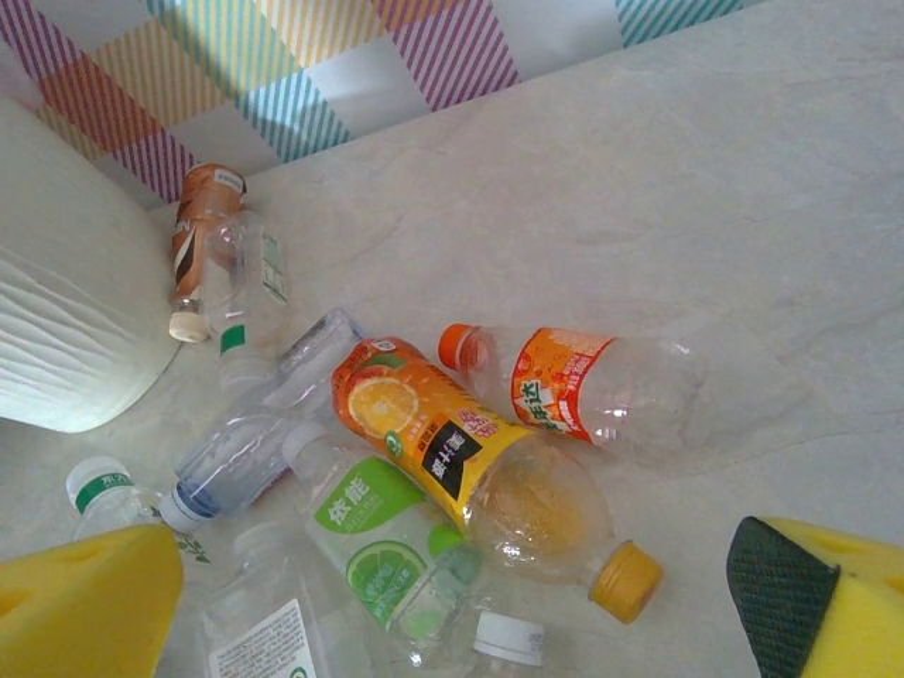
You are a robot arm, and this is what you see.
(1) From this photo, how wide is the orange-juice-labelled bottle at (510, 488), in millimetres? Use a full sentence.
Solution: The width across the orange-juice-labelled bottle at (510, 488) works out to 58 millimetres.
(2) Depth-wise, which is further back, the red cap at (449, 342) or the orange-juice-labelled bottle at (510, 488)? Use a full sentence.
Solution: Between the red cap at (449, 342) and the orange-juice-labelled bottle at (510, 488), the one lying at greater depth is the red cap.
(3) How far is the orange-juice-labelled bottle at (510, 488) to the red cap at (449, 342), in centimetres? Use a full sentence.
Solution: Going straight from the orange-juice-labelled bottle at (510, 488) to the red cap at (449, 342) covers 11.3 centimetres.
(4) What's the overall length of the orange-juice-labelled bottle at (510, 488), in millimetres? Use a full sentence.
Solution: Based on the photo, the length of the orange-juice-labelled bottle at (510, 488) is estimated at 202 millimetres.
